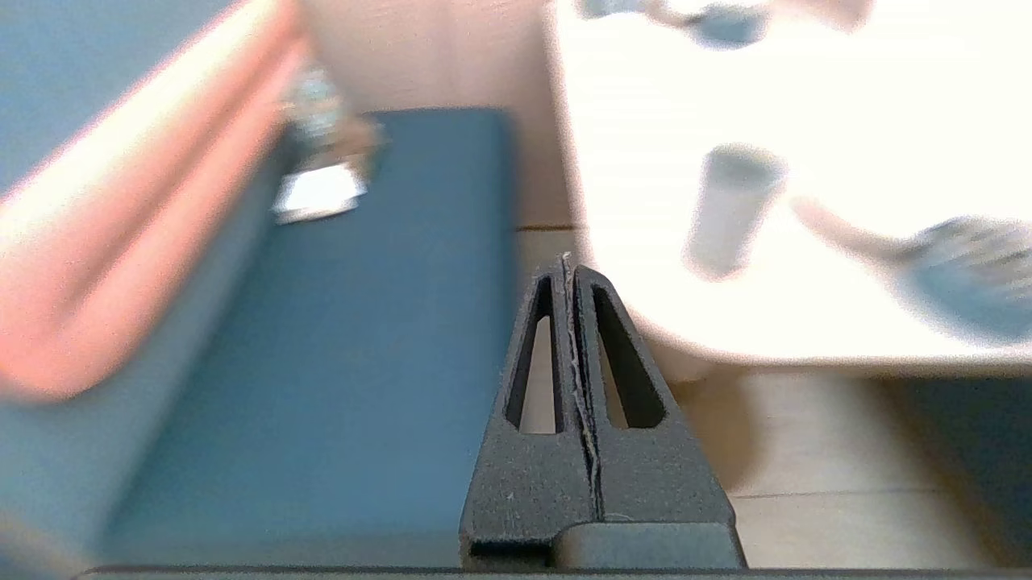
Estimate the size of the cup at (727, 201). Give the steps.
Physical size: about 12.8 cm
Endpoints: (695, 265), (756, 147)
Size in the image = sqrt((756 - 695)^2 + (265 - 147)^2) = 133 px
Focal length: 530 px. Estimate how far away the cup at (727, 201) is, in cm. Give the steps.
Depth = focal length * physical size / size in the image = 530 * 12.8 / 133 = 51.0 cm
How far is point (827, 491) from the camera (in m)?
1.248
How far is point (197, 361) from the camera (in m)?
0.847
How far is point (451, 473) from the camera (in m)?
0.691
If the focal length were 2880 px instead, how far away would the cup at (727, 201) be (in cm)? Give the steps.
Depth = focal length * physical size / size in the image = 2880 * 12.8 / 133 = 277.2 cm
